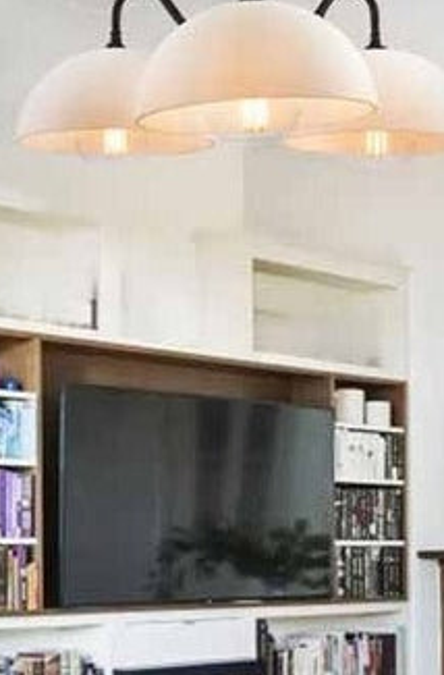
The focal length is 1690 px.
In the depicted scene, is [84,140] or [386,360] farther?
[386,360]

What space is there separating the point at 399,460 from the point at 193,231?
1336mm

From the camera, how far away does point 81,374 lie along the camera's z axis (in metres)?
5.63

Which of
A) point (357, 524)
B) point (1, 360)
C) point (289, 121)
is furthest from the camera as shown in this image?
point (357, 524)

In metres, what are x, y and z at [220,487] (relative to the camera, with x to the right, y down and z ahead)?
(0.00, 0.51, 5.80)

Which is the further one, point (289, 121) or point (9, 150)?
point (9, 150)

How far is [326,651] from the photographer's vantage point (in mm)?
6153

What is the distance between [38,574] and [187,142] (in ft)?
7.19

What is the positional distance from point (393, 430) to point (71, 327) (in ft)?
5.26

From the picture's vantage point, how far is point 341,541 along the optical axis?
626 cm

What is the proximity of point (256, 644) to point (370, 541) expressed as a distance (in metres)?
0.79

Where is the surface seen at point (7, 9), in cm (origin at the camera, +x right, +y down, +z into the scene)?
(-69, -105, 550)

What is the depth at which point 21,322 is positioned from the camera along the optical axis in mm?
5249

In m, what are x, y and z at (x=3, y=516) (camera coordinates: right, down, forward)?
(-0.67, 0.55, 5.17)

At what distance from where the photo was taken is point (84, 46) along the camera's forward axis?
571 centimetres

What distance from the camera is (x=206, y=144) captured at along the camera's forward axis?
11.0 ft

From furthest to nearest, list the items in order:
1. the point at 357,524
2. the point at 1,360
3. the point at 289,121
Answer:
the point at 357,524 > the point at 1,360 > the point at 289,121

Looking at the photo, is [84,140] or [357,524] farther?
[357,524]

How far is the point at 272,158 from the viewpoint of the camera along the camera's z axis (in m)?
6.26

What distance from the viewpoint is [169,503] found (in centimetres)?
562

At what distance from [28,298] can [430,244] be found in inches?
77.5

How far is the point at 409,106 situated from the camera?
10.5 ft

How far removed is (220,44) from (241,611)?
131 inches
